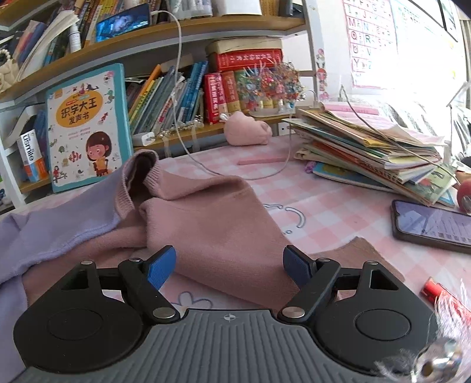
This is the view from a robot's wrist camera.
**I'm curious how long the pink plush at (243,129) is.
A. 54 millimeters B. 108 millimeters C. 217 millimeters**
B

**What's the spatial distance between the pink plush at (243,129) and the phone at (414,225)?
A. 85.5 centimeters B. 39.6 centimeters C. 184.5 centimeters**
B

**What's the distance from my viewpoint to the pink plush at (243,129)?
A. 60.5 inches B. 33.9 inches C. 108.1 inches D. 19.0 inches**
D

